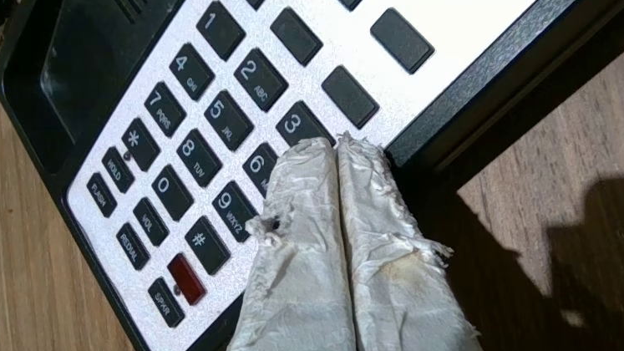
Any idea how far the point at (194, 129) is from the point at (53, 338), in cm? 14.7 cm.
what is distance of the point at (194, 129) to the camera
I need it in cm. 15.9 cm.
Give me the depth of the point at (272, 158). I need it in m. 0.144 m.
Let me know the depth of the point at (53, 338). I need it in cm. 24.0 cm.
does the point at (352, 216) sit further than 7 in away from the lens Nope.
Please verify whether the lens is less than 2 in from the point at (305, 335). Nope.
